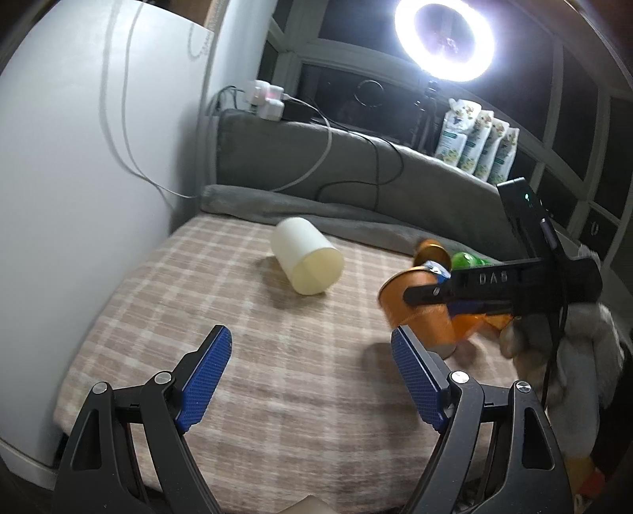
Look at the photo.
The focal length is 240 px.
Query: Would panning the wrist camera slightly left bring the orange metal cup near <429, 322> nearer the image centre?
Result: no
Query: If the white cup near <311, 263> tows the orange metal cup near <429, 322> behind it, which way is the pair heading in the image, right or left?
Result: left
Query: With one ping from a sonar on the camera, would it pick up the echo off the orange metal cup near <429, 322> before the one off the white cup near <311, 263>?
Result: yes
